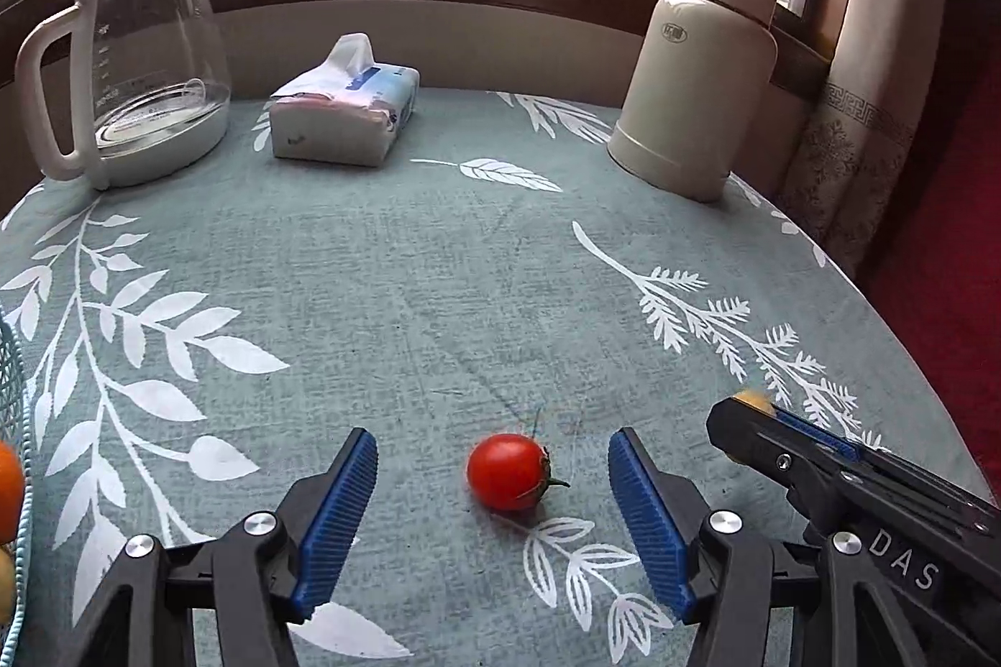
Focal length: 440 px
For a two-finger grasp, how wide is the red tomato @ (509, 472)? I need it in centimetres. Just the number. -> 2.9
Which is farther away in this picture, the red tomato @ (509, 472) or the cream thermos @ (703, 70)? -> cream thermos
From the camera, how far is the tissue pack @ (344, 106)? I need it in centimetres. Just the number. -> 27.2
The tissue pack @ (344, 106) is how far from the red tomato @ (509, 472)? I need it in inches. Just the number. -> 10.4
